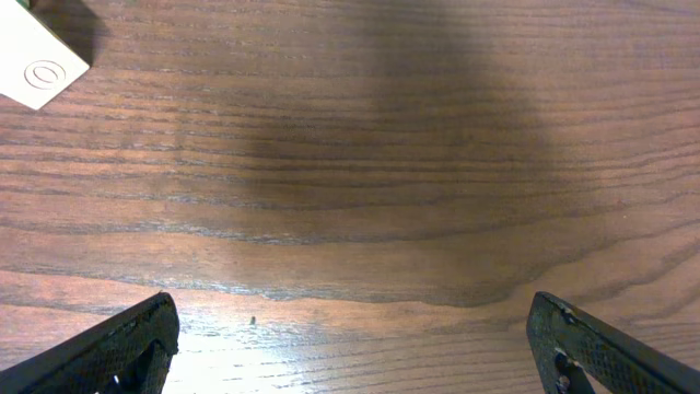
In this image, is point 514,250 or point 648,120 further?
point 648,120

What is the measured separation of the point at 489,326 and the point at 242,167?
0.151 m

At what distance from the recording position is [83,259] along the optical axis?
15.9 centimetres

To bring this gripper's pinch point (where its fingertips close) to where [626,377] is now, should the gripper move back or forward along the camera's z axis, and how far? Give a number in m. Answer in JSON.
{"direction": "back", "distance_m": 0.031}

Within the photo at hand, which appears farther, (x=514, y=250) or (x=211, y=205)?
(x=514, y=250)

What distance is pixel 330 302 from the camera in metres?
0.174

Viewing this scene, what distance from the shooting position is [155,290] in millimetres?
163

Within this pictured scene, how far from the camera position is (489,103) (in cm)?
19.9

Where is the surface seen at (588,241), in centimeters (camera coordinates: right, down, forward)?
(13.8, 2.6, 20.0)

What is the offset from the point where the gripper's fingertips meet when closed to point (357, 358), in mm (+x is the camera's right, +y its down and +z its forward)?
(5, 45, 79)

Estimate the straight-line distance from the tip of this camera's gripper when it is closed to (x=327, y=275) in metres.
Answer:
0.081

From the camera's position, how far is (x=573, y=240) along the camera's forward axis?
19.8cm

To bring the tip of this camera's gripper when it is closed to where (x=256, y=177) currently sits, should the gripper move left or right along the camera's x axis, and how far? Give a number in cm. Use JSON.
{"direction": "left", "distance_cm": 4.4}

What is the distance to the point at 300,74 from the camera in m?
0.183

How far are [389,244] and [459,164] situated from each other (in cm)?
5.8

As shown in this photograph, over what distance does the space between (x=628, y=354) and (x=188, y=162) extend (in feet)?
0.565

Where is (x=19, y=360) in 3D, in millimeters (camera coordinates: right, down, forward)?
(-141, 71, 152)

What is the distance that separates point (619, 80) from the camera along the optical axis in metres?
0.214

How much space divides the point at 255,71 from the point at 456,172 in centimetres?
11.8

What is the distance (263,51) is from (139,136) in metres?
0.073

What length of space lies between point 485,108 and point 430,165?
0.047 metres

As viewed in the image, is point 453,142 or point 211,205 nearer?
point 211,205

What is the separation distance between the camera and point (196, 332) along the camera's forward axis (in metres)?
0.164

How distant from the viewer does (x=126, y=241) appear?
6.41 inches

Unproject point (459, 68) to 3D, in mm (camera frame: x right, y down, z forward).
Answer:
(63, -71, 198)

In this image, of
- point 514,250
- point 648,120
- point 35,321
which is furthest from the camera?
point 648,120

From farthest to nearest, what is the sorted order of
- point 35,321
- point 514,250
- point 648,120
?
point 648,120
point 514,250
point 35,321
